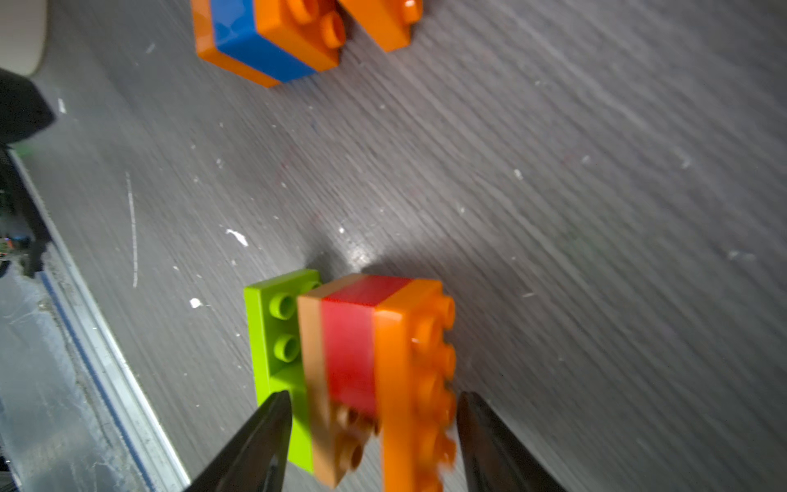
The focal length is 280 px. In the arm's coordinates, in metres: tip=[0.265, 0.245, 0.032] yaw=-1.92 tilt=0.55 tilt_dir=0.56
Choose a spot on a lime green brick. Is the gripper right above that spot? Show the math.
Lime green brick: pixel (271, 306)
Spot straight below the gripper: (385, 404)
Offset right in the picture ≈ -0.041 m
Offset up in the picture ≈ 0.029 m
Picture right, in the arm's axes = (cos(yaw), sin(yaw)) = (cos(-1.92), sin(-1.92)) = (-0.342, -0.940)
Picture up, in the arm's axes = (-sin(yaw), cos(yaw)) = (0.940, -0.342)
Move = offset right * picture right + offset up * picture up = -0.041 * (-0.342, -0.940) + 0.029 * (0.940, -0.342) = (0.041, 0.029) m
Target = tip + move = (0.265, 0.245) + (0.041, 0.029) = (0.306, 0.274) m
Distance to move = sqrt(0.041^2 + 0.029^2) = 0.050 m
Lined up (within 0.02 m)? 0.050 >= 0.02, so no
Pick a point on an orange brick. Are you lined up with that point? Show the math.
Orange brick: pixel (413, 357)
Spot straight below the gripper: (385, 404)
Offset right in the picture ≈ 0.014 m
Offset up in the picture ≈ 0.024 m
Picture right, in the arm's axes = (cos(yaw), sin(yaw)) = (cos(-1.92), sin(-1.92)) = (-0.342, -0.940)
Picture up, in the arm's axes = (-sin(yaw), cos(yaw)) = (0.940, -0.342)
Move = offset right * picture right + offset up * picture up = 0.014 * (-0.342, -0.940) + 0.024 * (0.940, -0.342) = (0.018, -0.021) m
Target = tip + move = (0.265, 0.245) + (0.018, -0.021) = (0.283, 0.224) m
Distance to move = sqrt(0.018^2 + (-0.021)^2) = 0.028 m
Lined up (within 0.02 m)? 0.028 >= 0.02, so no
